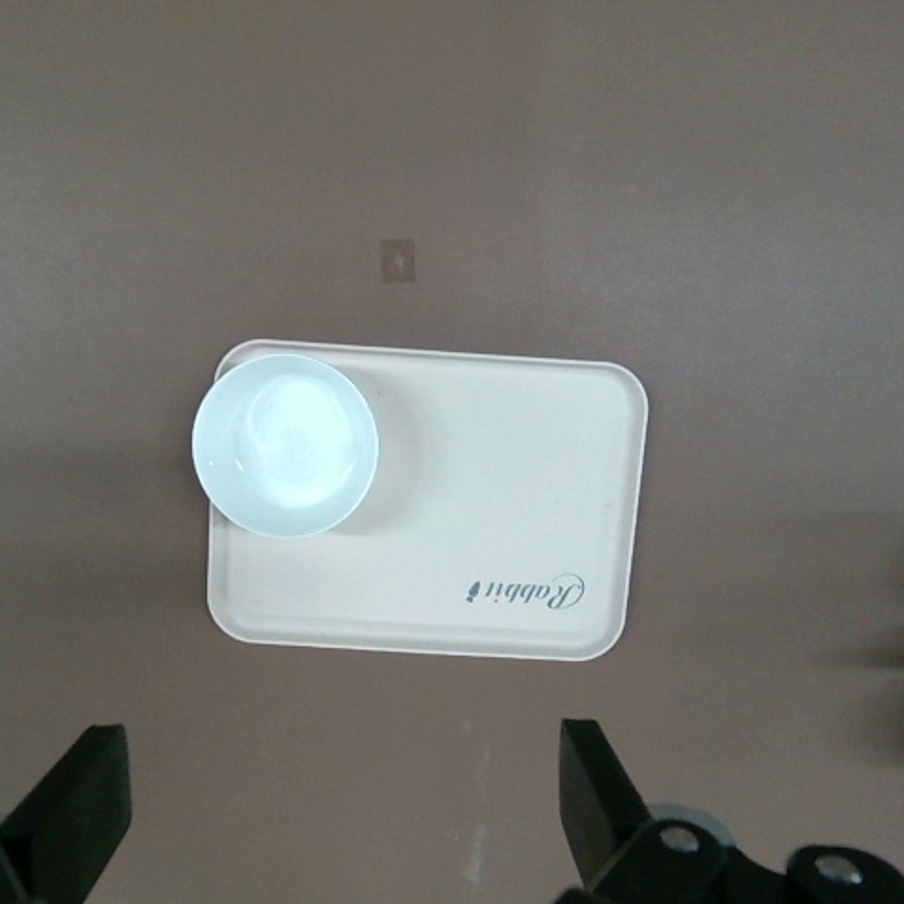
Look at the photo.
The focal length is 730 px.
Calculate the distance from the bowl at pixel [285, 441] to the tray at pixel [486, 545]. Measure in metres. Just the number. 0.164
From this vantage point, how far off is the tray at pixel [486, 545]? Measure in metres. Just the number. 0.535
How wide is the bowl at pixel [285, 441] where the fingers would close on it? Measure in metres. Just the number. 0.119
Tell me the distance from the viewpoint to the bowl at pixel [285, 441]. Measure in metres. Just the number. 0.506
